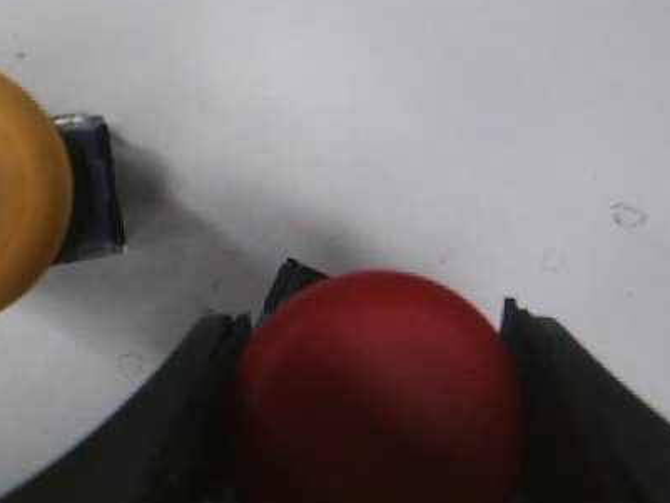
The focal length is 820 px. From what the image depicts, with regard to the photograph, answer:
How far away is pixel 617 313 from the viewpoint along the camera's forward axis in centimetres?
21.1

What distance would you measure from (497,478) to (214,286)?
103 millimetres

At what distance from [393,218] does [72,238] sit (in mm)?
77

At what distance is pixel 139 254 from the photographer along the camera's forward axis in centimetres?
19.3

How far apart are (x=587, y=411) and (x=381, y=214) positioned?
0.112 m

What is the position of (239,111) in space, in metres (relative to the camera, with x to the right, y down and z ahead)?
(-0.023, -0.033, 0.194)

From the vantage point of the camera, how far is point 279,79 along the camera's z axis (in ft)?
0.641

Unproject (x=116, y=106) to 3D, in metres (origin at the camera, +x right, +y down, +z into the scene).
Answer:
(-0.051, -0.034, 0.190)

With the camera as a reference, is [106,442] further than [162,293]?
No

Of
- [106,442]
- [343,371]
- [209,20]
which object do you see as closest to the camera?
[106,442]

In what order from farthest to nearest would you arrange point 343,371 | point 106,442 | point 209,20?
point 209,20, point 343,371, point 106,442

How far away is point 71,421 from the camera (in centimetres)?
19.3

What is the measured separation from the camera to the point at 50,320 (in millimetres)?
191

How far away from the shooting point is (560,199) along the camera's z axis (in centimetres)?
20.7

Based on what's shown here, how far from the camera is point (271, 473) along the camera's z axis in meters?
0.107

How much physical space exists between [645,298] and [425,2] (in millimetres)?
95

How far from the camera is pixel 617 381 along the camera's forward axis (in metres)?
0.100

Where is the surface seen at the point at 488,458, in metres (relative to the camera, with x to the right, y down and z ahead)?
(0.020, 0.026, 0.107)

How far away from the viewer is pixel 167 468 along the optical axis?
0.083 m

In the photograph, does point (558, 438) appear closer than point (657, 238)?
Yes

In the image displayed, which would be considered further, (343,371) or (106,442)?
(343,371)

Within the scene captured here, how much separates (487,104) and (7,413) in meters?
0.133
